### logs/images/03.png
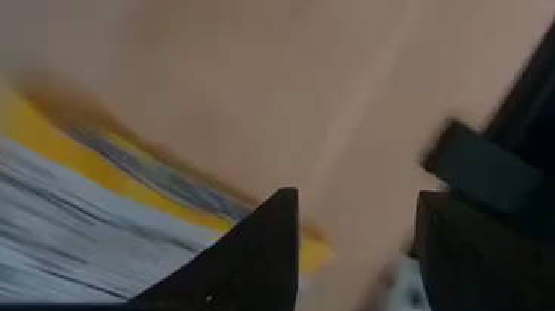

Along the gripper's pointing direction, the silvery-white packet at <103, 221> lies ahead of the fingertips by 8 cm.
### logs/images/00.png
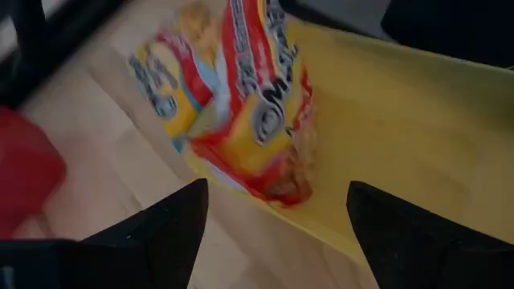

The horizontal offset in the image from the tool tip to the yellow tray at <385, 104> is 9 cm to the right.
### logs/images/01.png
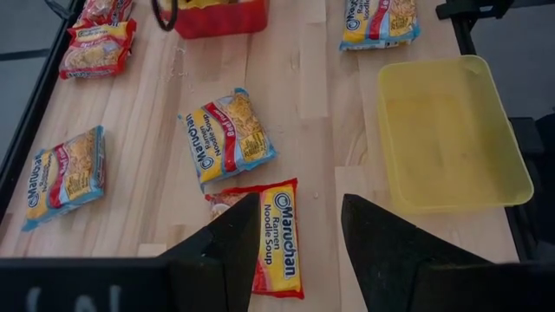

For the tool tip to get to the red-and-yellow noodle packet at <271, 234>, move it 2 cm to the left, 14 cm down and 18 cm forward.
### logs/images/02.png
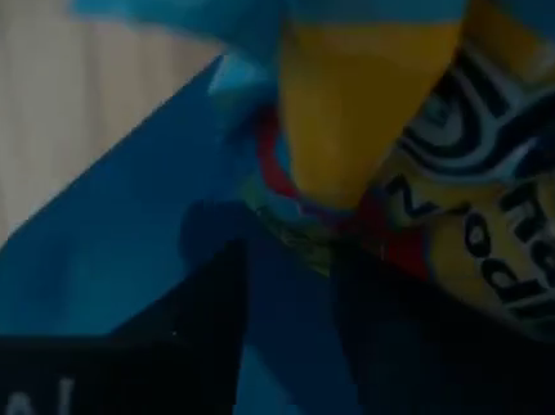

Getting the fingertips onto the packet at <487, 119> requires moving 3 cm to the right, 4 cm up and 3 cm back.
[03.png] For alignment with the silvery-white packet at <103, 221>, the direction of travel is left.
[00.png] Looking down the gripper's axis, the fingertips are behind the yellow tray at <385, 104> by 12 cm.
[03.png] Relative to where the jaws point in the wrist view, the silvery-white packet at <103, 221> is 5 cm down.
